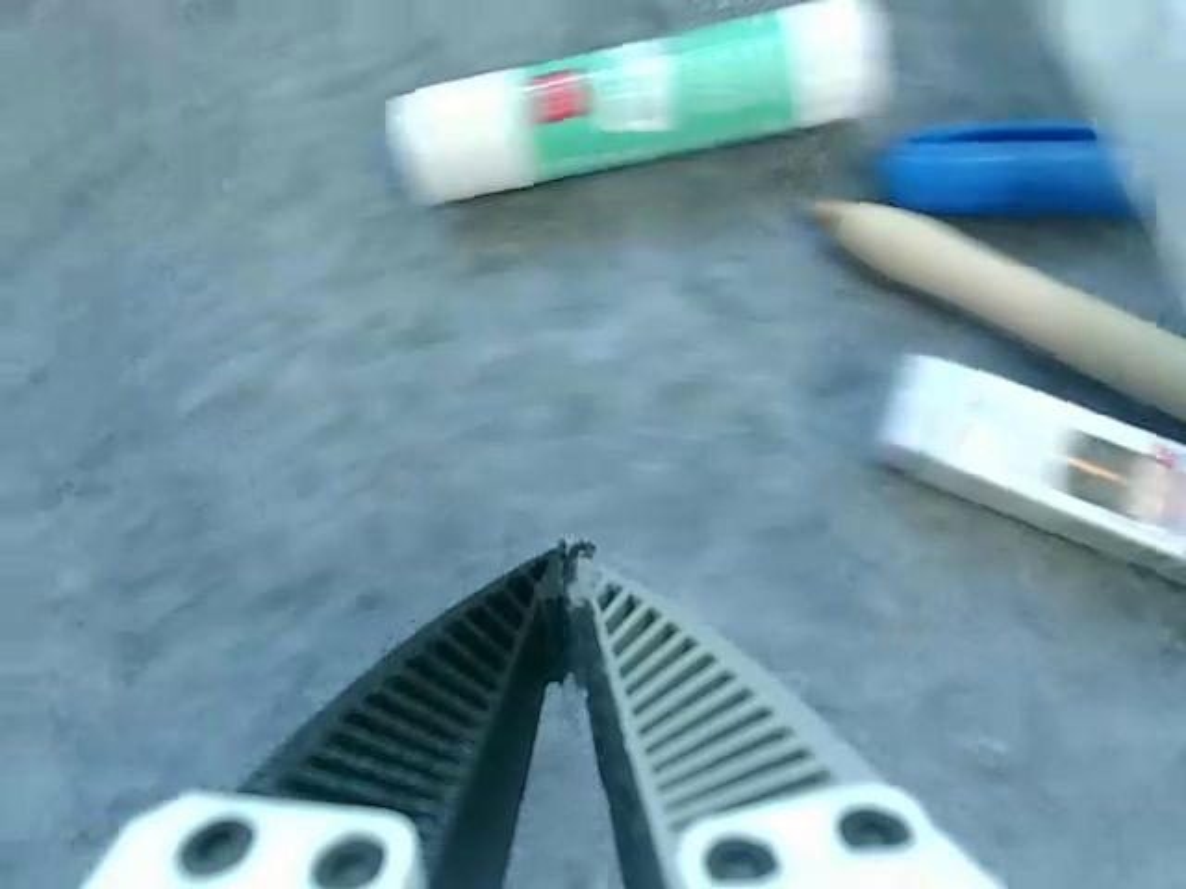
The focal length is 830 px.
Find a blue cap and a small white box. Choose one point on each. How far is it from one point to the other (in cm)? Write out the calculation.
Blue cap: at (1001, 171), depth ~ 14.8 cm
Small white box: at (1038, 465), depth ~ 13.6 cm
Difference across the image ~ 5.1 cm
Depth difference = 14.8 - 13.6 = 1.2 cm
Distance = sqrt(difference across the image**2 + depth difference**2) = sqrt(5.1**2 + 1.2**2) = 5.2 cm
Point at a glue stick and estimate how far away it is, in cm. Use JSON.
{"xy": [640, 89], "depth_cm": 15.2}
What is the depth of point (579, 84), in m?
0.152
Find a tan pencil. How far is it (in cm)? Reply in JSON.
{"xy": [1038, 306], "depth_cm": 14.3}
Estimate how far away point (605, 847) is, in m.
0.138
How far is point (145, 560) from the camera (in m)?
0.157
